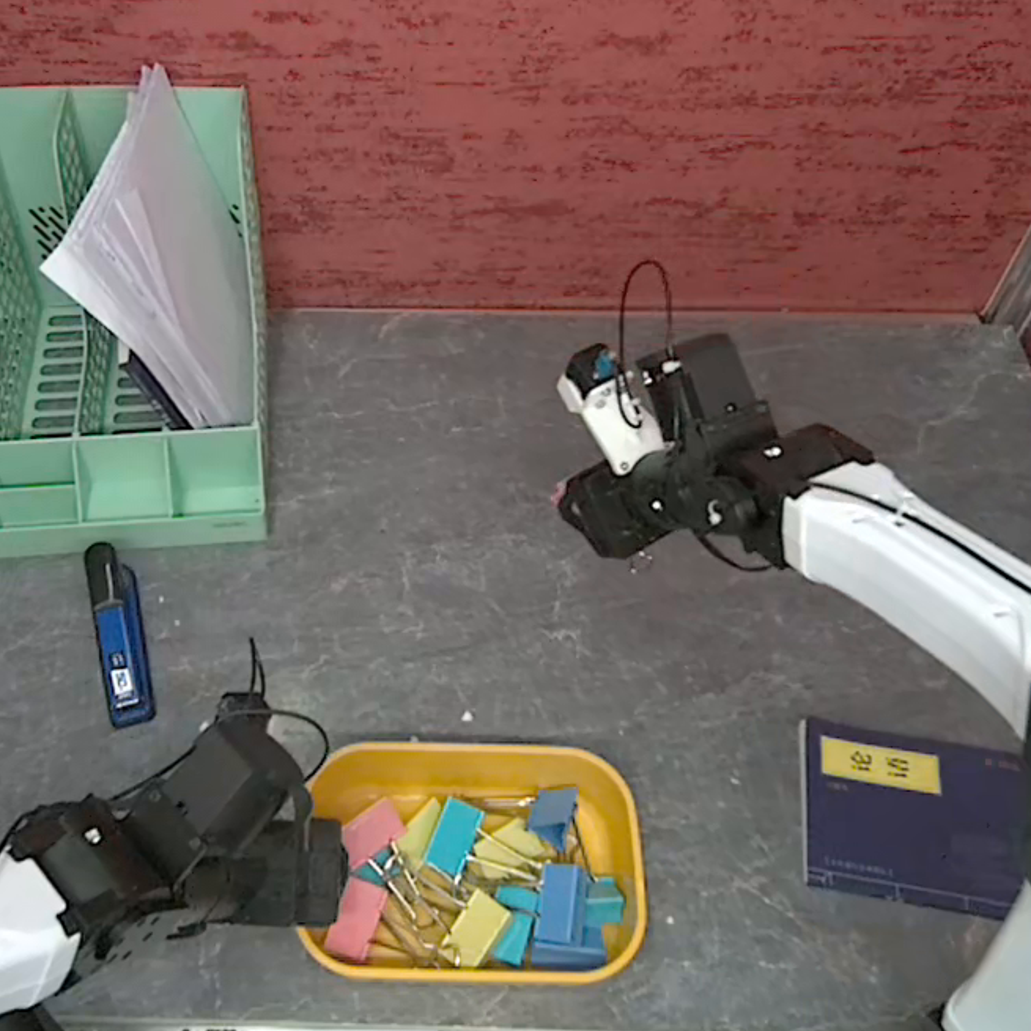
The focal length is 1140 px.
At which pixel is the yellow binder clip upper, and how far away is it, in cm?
(473, 934), 80.4 cm
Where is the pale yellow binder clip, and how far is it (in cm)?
(507, 853), 84.7 cm
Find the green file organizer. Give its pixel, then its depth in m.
(10, 386), 1.111 m
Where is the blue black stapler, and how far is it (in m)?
(117, 598), 0.978 m
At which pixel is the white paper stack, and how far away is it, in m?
(158, 247), 0.956 m
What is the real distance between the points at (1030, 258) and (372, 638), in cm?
78.5
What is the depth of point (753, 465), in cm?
66.6
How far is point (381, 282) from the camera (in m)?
1.25
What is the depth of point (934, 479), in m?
1.11
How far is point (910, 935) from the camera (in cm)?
84.3
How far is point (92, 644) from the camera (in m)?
0.97
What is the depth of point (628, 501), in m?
0.82
